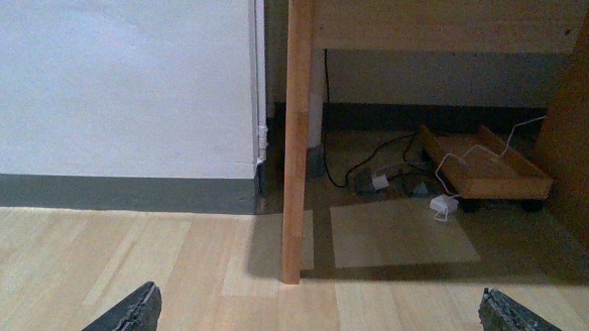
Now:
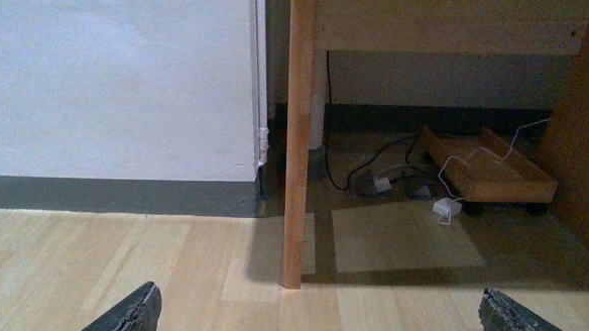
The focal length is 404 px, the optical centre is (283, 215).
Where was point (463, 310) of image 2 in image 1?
[459, 304]
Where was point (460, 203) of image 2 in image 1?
[457, 200]
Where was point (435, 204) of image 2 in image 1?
[432, 201]
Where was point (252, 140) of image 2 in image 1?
[251, 138]
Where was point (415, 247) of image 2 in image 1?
[412, 243]
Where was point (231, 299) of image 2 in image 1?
[231, 294]
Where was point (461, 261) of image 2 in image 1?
[457, 257]
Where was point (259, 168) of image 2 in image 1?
[258, 165]
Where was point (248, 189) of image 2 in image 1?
[247, 186]
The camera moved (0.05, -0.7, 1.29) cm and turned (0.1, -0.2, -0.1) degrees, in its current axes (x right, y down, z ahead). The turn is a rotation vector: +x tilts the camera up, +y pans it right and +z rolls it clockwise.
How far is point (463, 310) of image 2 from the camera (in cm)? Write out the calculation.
Match in image 1: (459, 304)
Lens distortion: small
Corrected for the turn = (459, 304) rotated by (-0.1, 0.2, 0.1) degrees = (461, 305)
Shift in y = 305 − 310 = -5 px, too small to triangulate
Depth by eye ≈ 82.9 cm
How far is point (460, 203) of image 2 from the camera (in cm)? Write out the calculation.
Match in image 1: (457, 200)
Lens distortion: small
Corrected for the turn = (457, 200) rotated by (-0.1, 0.2, 0.1) degrees = (459, 201)
Shift in y = 201 − 203 = -2 px, too small to triangulate
Depth by eye ≈ 116.2 cm
